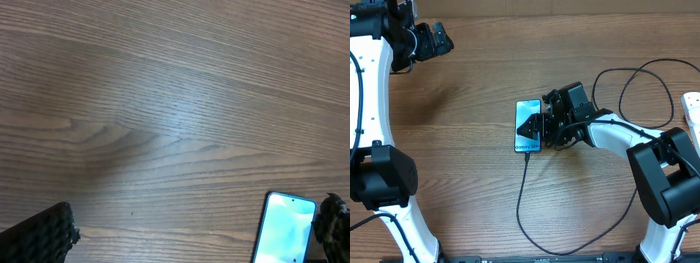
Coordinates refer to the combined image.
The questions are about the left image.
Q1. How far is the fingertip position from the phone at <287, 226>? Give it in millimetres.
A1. About 319 mm

